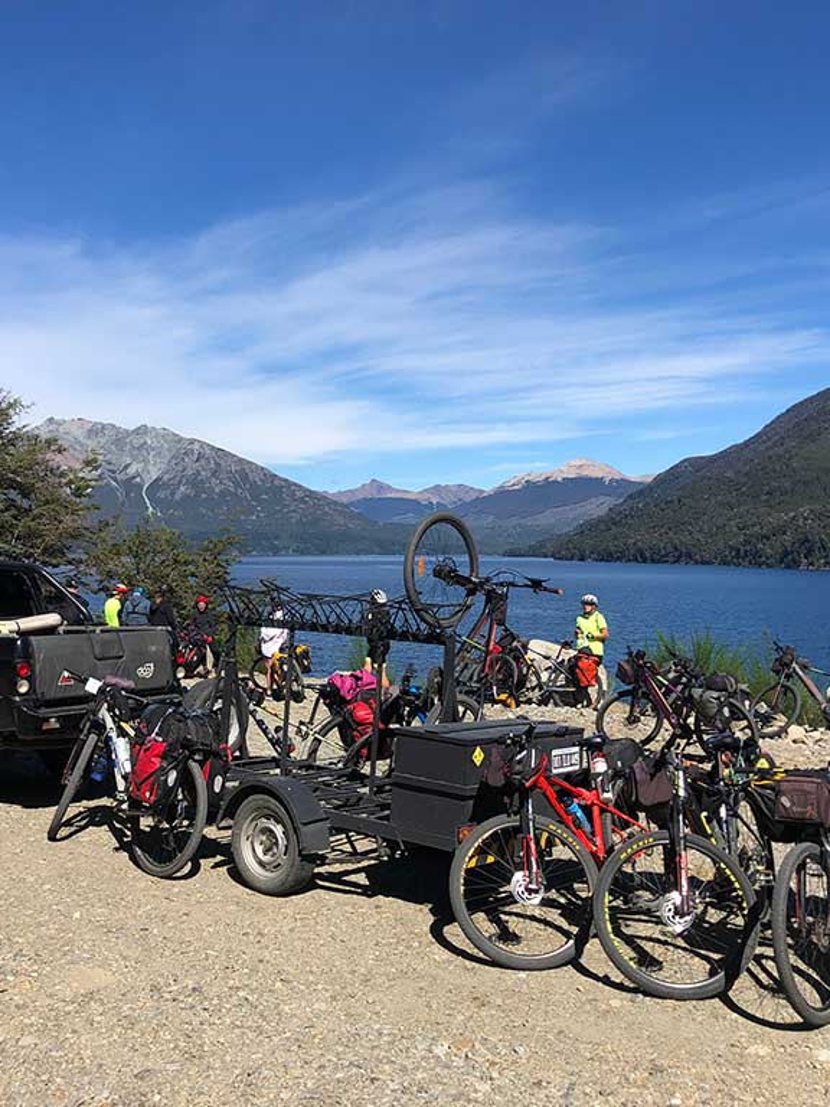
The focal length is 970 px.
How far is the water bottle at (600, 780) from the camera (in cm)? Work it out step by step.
Edge pixels: (597, 752), (605, 802)
Actual size ≈ 29.1 cm
Apparent size = √((605 - 597)² + (802 - 752)²) = 51 px
Depth = focal length × actual size / apparent size = 970 × 29.1 / 51 = 553.5 cm
